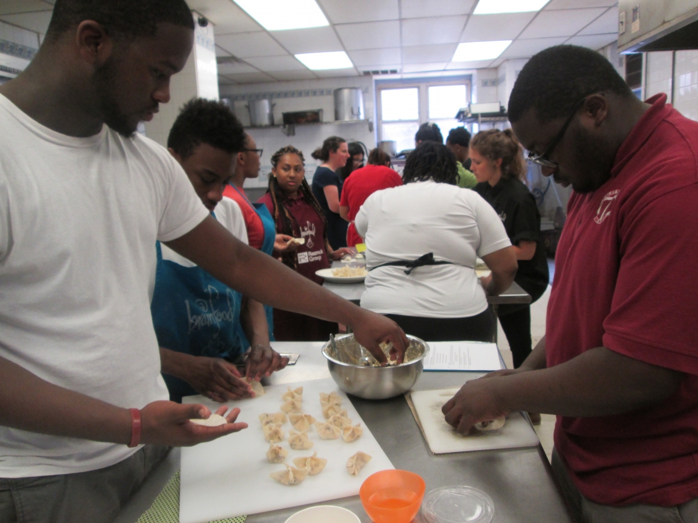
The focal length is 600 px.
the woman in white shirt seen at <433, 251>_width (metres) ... 0.54
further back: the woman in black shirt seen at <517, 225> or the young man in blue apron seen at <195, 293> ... woman in black shirt
